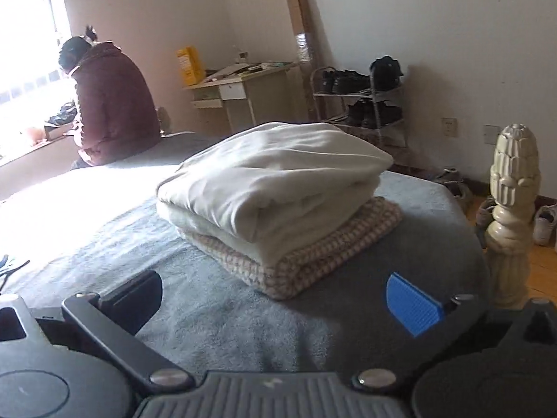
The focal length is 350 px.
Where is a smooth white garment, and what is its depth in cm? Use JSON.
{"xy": [270, 189], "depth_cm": 35.0}
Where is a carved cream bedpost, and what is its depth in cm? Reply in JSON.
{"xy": [515, 172], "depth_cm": 40.1}
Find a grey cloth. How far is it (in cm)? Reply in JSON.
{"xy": [89, 228], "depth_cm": 85.3}
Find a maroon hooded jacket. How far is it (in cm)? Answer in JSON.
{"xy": [115, 119], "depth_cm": 146.4}
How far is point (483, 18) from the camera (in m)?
1.161
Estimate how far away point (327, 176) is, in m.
0.394
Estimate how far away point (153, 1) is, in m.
2.281
